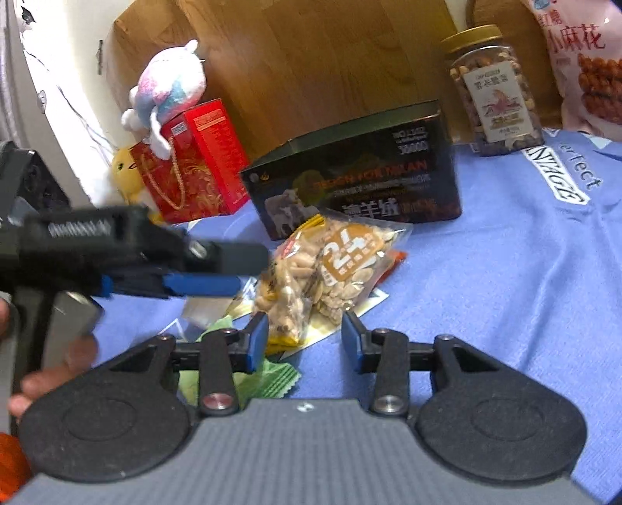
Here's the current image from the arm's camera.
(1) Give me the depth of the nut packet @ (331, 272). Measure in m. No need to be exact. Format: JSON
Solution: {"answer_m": 0.17}
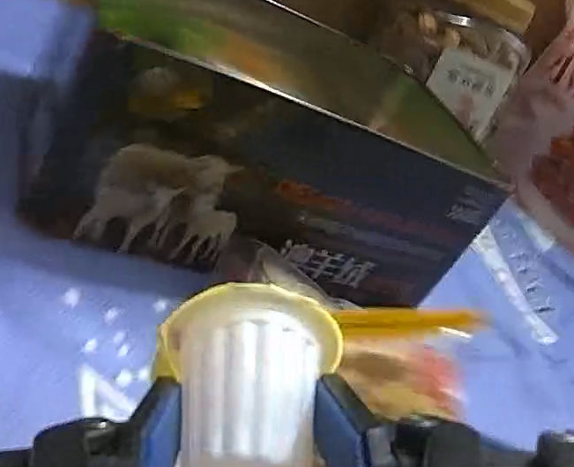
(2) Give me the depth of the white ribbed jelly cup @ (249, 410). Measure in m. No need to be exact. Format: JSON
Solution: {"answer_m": 0.13}
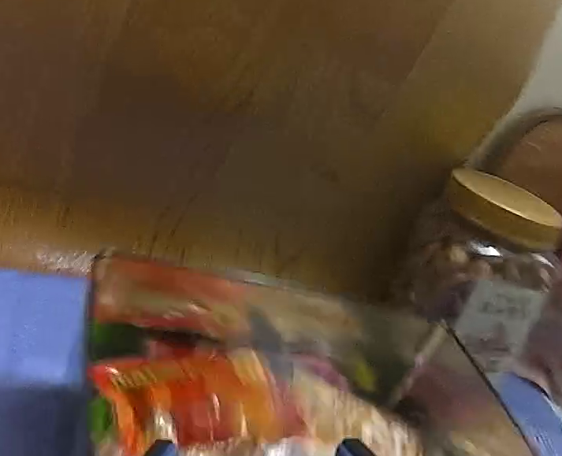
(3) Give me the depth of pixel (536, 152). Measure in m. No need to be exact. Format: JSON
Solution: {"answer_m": 0.44}
